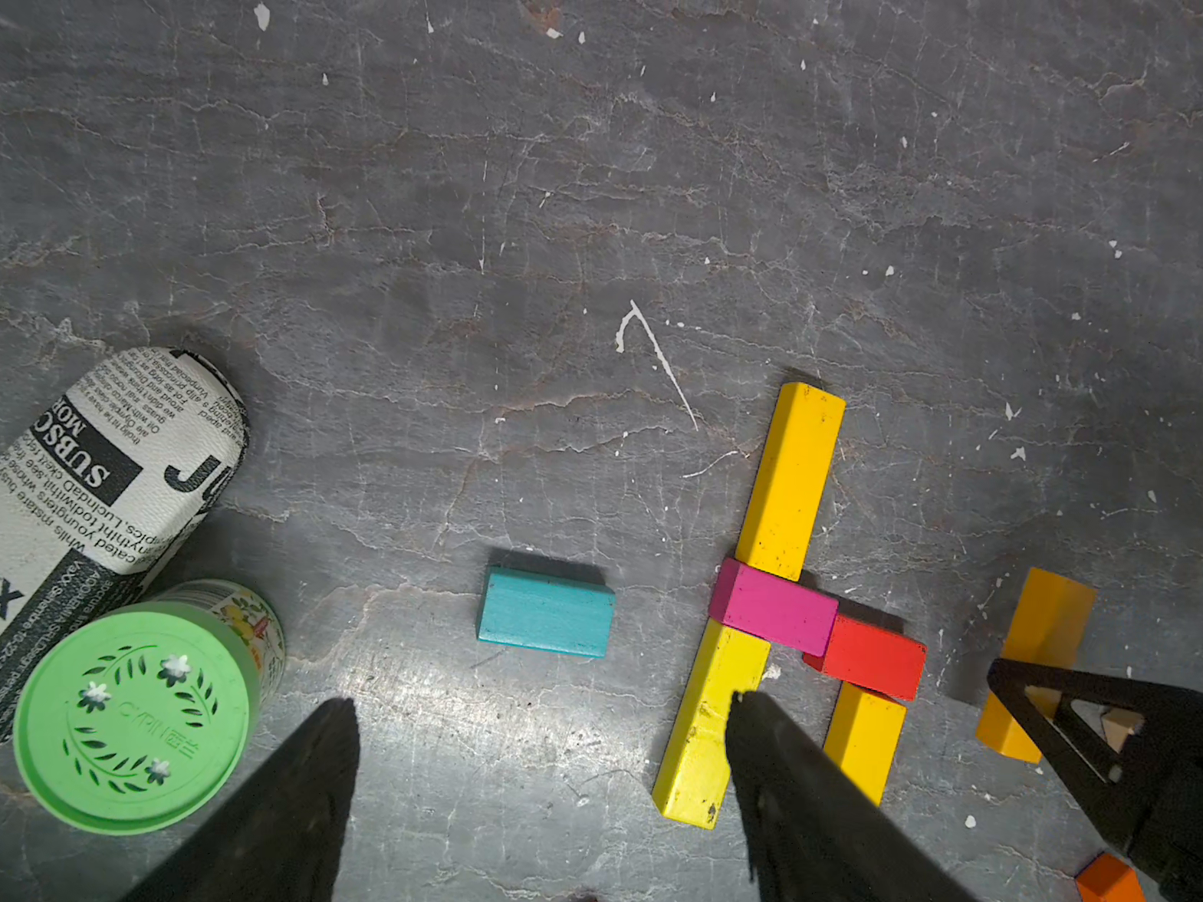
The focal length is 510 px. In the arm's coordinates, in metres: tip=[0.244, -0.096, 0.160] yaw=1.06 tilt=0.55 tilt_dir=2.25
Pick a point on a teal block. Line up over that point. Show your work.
Teal block: pixel (543, 611)
Spot straight below the gripper: (472, 570)
Offset right in the picture: about 0.030 m
Offset up in the picture: about -0.015 m
Picture right, in the arm's axes = (cos(yaw), sin(yaw)) = (cos(1.06), sin(1.06)) = (0.489, 0.872)
Picture up, in the arm's axes = (-sin(yaw), cos(yaw)) = (-0.872, 0.489)
Move = offset right * picture right + offset up * picture up = 0.030 * (0.489, 0.872) + (-0.015) * (-0.872, 0.489) = (0.028, 0.019) m
New position = tip + move = (0.244, -0.096) + (0.028, 0.019) = (0.272, -0.077) m
Distance to move = sqrt(0.028^2 + 0.019^2) = 0.034 m
Lined up to begin with (within 0.02 m)? 0.034 >= 0.02, so no
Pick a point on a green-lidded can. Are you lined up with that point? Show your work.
Green-lidded can: pixel (149, 692)
Spot straight below the gripper: (472, 570)
Offset right in the picture: about -0.110 m
Offset up in the picture: about -0.024 m
Picture right, in the arm's axes = (cos(yaw), sin(yaw)) = (cos(1.06), sin(1.06)) = (0.489, 0.872)
Picture up, in the arm's axes = (-sin(yaw), cos(yaw)) = (-0.872, 0.489)
Move = offset right * picture right + offset up * picture up = -0.110 * (0.489, 0.872) + (-0.024) * (-0.872, 0.489) = (-0.033, -0.108) m
New position = tip + move = (0.244, -0.096) + (-0.033, -0.108) = (0.211, -0.204) m
Distance to move = sqrt((-0.033)^2 + (-0.108)^2) = 0.113 m
Lined up (within 0.02 m)? 0.113 >= 0.02, so no
